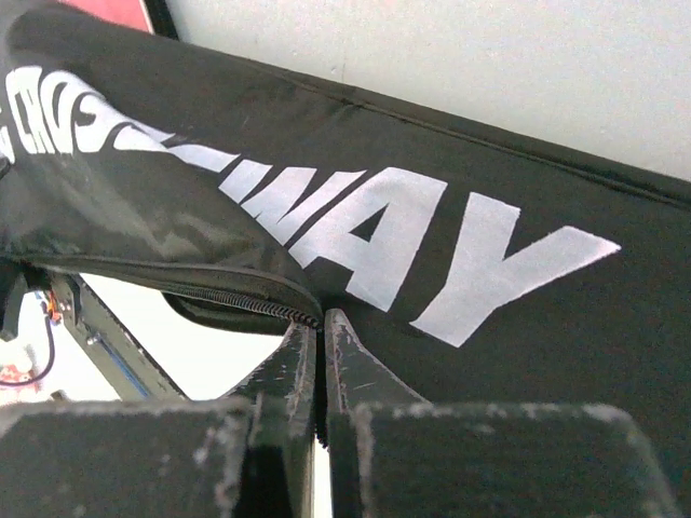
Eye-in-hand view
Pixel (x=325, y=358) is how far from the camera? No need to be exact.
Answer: 0.10 m.
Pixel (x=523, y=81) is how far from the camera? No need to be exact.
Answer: 0.19 m.
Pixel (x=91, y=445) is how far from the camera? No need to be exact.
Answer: 0.03 m.
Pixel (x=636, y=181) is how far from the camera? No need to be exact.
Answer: 0.18 m.
